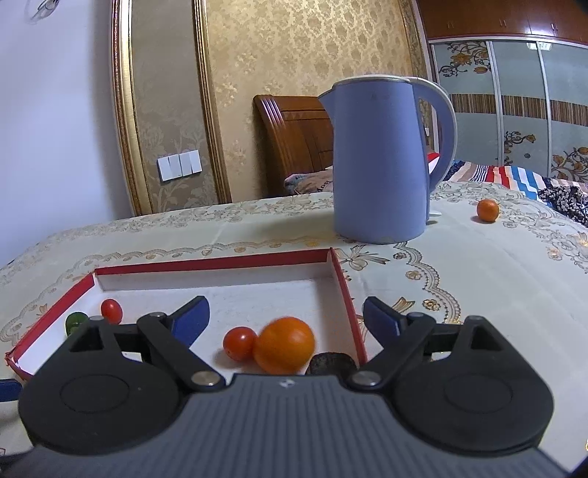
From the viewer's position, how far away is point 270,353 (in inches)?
6.61

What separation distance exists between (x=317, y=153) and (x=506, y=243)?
3.768 feet

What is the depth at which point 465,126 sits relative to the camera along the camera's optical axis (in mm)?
2675

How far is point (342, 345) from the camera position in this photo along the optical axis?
195mm

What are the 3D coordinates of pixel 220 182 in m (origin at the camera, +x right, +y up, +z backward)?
(-0.274, 0.208, -1.116)

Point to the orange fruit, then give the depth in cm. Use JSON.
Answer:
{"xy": [283, 345], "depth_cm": 16.8}

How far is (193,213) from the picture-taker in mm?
625

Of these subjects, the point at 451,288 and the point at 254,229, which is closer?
the point at 451,288

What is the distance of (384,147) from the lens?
1.086 feet

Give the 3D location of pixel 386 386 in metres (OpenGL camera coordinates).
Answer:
(0.024, -0.037, -0.055)

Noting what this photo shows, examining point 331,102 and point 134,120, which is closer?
point 331,102

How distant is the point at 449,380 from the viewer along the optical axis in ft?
0.160

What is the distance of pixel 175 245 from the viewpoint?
0.451 meters

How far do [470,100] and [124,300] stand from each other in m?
3.693

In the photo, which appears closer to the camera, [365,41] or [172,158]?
[172,158]

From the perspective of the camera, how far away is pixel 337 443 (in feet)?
0.125

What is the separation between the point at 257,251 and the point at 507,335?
323 mm

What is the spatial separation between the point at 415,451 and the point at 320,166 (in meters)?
1.391
